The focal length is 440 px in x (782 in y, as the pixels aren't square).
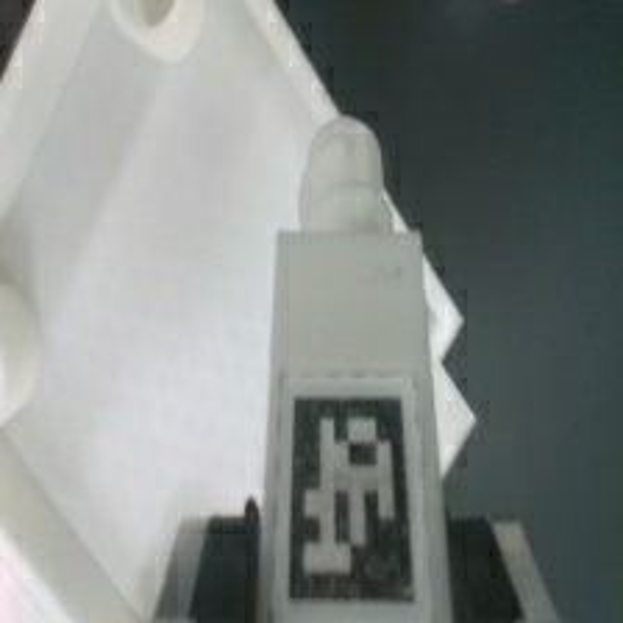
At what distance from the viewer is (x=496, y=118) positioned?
20.0cm

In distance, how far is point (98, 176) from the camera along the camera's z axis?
19.4cm

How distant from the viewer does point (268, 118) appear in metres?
0.195

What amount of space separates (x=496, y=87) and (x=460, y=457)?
0.099 meters

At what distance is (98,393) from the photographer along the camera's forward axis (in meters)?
0.204

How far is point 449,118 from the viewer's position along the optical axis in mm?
198

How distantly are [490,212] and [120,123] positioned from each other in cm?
16.8

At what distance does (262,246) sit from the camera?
20.1 centimetres

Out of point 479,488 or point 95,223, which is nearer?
point 95,223

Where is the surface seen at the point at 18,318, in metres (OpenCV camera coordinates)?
(-0.130, 0.003, 0.192)

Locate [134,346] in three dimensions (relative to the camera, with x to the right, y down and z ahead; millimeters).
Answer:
(-83, 10, 202)

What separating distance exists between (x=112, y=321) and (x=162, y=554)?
6.8cm

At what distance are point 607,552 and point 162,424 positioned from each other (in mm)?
226

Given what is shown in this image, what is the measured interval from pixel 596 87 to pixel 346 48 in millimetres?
115

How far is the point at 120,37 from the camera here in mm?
188

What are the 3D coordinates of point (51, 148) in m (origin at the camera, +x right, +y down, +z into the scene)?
(-0.115, -0.039, 0.192)

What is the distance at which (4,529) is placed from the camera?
182 millimetres

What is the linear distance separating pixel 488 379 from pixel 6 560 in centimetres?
21.8

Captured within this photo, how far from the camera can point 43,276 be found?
0.197 meters
